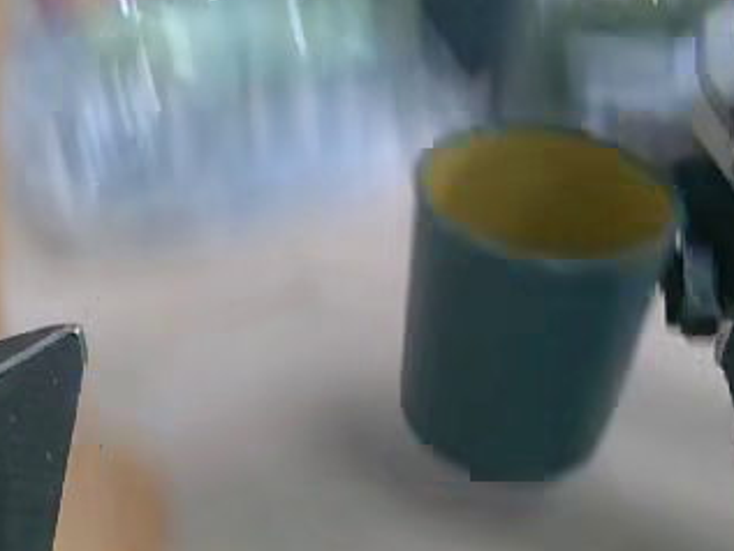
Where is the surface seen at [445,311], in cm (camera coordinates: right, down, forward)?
(2.4, 1.1, 28.3)

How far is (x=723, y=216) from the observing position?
0.29 meters

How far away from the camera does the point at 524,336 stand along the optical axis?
0.892 ft

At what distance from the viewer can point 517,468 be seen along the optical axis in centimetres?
30.0

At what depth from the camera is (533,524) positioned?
32.3cm

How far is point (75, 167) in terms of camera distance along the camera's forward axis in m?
0.44

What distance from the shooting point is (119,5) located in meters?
0.49

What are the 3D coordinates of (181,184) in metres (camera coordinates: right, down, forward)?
(-0.101, -0.050, 0.496)

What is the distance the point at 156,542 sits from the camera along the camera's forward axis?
11.03 inches

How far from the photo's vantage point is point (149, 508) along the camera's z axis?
0.960 feet

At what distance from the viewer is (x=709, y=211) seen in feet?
0.95

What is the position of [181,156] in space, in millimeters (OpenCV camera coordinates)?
(-101, -65, 494)

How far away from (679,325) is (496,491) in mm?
92
